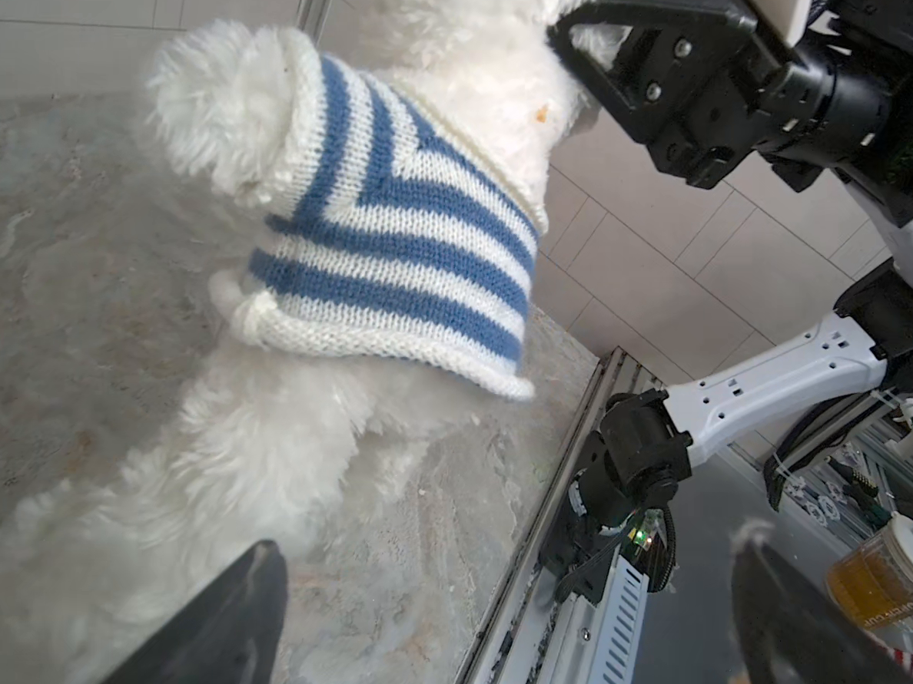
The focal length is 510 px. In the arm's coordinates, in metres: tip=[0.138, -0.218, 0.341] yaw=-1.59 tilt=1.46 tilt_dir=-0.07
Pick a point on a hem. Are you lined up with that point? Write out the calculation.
Hem: pixel (391, 345)
Where the gripper would land if lowered straight down: below the image
Error right in the image ≈ -0.025 m
Error up in the image ≈ 0.061 m
Image right, in the arm's axes = (cos(yaw), sin(yaw)) = (cos(-1.59), sin(-1.59)) = (-0.019, -1.000)
Image up, in the arm's axes = (-sin(yaw), cos(yaw)) = (1.000, -0.019)
Move = error right × image right + error up × image up = -0.025 × (-0.019, -1.000) + 0.061 × (1.000, -0.019) = (0.061, 0.024) m
Target = tip + move = (0.138, -0.218) + (0.061, 0.024) = (0.199, -0.194) m
Length of the move = √(0.061² + 0.024²) = 0.066 m
Lined up (within 0.02 m)? 0.066 ≥ 0.02, so no
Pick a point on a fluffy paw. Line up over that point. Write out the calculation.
Fluffy paw: pixel (209, 99)
Where the gripper would land if lowered straight down: below the image
Error right in the image ≈ -0.091 m
Error up in the image ≈ 0.081 m
Image right, in the arm's axes = (cos(yaw), sin(yaw)) = (cos(-1.59), sin(-1.59)) = (-0.019, -1.000)
Image up, in the arm's axes = (-sin(yaw), cos(yaw)) = (1.000, -0.019)
Move = error right × image right + error up × image up = -0.091 × (-0.019, -1.000) + 0.081 × (1.000, -0.019) = (0.083, 0.089) m
Target = tip + move = (0.138, -0.218) + (0.083, 0.089) = (0.221, -0.129) m
Length of the move = √(0.083² + 0.089²) = 0.122 m
Lined up to begin with (within 0.02 m)? 0.122 ≥ 0.02, so no
